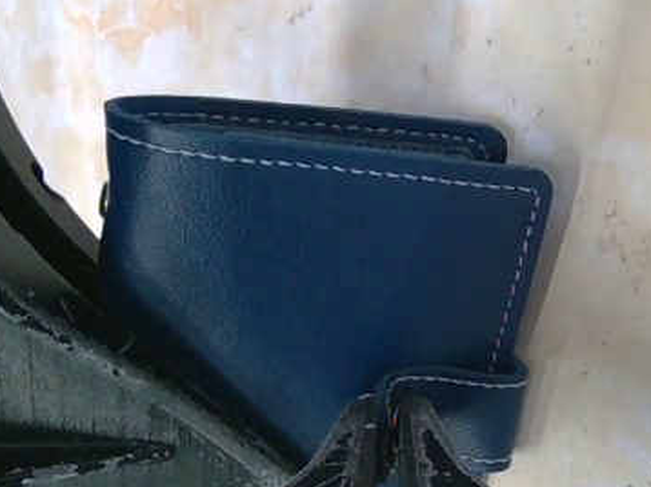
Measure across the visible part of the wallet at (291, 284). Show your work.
Physical size ≈ 7.4 cm
Endpoints: (99, 268), (523, 304)
Size in the image = √((523 - 99)² + (304 - 268)²) = 426 px
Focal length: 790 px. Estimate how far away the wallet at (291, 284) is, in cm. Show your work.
Depth = focal length × physical size / size in the image = 790 × 7.4 / 426 = 13.7 cm
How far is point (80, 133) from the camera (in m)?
0.276
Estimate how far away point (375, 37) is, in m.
0.175
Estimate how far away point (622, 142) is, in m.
0.137
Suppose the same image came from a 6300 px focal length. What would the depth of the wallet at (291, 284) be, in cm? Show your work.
Depth = focal length × physical size / size in the image = 6300 × 7.4 / 426 = 109.4 cm
